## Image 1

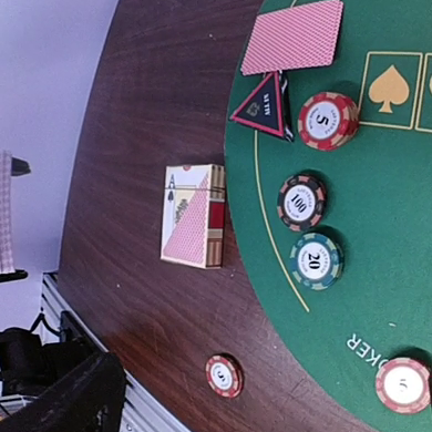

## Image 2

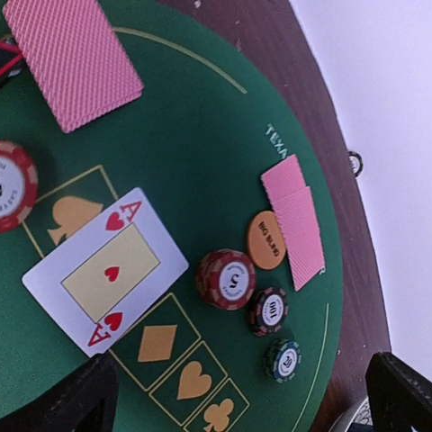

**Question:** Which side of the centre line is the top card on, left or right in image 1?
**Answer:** right

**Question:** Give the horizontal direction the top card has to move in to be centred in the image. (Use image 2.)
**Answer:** right

